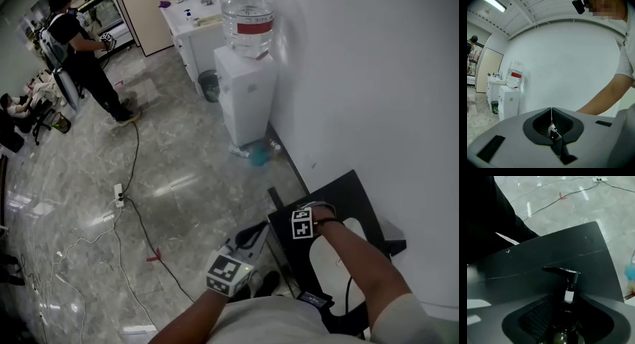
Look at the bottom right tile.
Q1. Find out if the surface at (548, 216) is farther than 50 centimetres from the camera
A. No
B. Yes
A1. B.

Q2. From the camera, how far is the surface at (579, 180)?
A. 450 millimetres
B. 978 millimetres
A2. B.

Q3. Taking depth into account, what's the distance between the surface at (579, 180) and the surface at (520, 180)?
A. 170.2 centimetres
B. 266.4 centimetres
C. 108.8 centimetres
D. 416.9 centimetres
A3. C.

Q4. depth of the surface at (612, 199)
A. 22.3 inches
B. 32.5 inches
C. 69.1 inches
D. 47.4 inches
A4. B.

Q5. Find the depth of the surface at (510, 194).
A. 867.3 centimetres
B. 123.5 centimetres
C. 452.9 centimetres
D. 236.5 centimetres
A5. B.

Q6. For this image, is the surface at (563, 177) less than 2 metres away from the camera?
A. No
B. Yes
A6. B.

